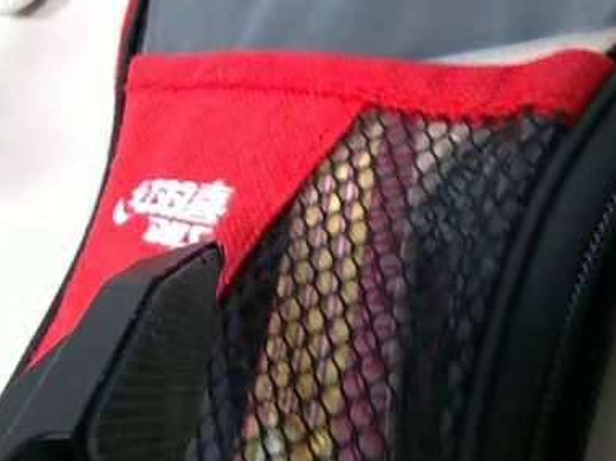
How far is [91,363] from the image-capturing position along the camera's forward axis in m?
0.07

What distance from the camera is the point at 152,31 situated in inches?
7.04

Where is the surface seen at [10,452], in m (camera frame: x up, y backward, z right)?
(-0.019, -0.059, -0.026)

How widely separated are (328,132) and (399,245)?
0.03m

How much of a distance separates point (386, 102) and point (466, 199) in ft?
0.09

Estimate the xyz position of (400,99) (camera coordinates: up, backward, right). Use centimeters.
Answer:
(2.3, -11.1, 1.6)

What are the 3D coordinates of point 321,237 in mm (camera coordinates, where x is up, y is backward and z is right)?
(-1, -110, 3)

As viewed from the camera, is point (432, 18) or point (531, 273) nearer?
point (531, 273)

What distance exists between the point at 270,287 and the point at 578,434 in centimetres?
5.4

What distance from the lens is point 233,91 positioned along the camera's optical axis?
0.14 metres

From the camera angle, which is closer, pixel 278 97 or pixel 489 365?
pixel 489 365

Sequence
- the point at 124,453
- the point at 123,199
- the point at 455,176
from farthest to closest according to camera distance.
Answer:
the point at 123,199, the point at 455,176, the point at 124,453

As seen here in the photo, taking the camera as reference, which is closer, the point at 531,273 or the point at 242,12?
the point at 531,273

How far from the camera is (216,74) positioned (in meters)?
0.14

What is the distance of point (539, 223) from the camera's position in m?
0.09

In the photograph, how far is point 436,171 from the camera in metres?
0.10

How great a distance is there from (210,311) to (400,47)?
64mm

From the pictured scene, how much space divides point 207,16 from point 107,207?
55 mm

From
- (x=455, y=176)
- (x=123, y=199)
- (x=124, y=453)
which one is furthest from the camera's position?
(x=123, y=199)

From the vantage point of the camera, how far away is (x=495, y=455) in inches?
3.30

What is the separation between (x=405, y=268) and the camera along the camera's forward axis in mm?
99

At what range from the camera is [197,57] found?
153 mm

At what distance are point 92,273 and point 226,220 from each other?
42mm
